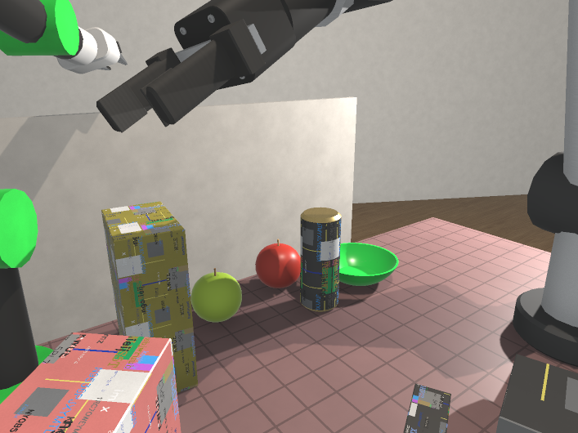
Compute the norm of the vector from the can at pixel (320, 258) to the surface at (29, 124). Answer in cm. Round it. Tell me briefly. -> My estimate is 51 centimeters.
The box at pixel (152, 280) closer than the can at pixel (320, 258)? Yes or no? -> Yes
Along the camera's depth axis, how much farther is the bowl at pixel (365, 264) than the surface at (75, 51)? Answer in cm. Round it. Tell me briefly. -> About 17 centimeters further away.
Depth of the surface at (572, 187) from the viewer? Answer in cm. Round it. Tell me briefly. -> Estimated at 45 centimeters.
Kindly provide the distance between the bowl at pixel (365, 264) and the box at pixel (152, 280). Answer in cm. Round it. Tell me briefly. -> It's about 40 centimeters.
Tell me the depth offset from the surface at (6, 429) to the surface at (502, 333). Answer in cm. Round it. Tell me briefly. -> By about 34 centimeters.
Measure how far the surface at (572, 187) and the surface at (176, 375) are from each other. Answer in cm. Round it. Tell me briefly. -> It comes to 45 centimeters.
